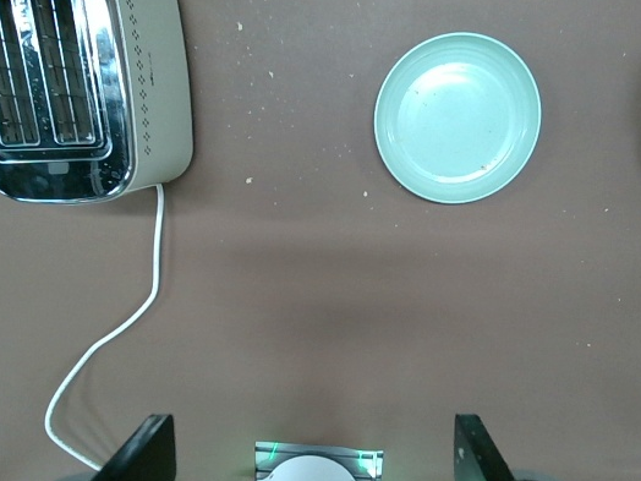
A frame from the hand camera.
**What move in the gripper's own frame would carry the fingertips to the toaster in mm? Just the number. Use signs: + is right and down and forward.**
(-244, -208, 285)

